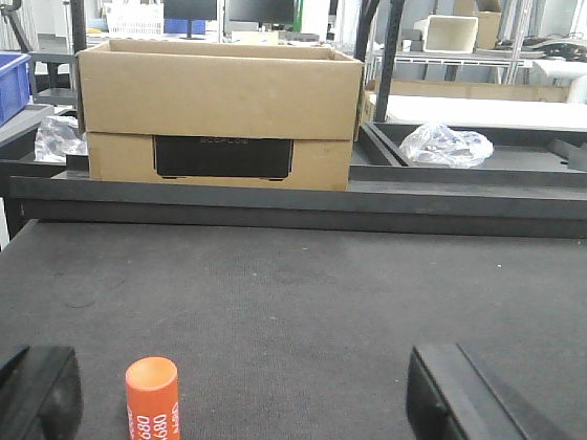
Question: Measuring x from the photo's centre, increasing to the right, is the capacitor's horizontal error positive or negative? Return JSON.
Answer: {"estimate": "negative"}

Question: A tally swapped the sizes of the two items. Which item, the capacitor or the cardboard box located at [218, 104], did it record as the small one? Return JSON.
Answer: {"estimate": "the cardboard box"}

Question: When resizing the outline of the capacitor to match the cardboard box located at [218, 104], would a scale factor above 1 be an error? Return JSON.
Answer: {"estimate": "no"}

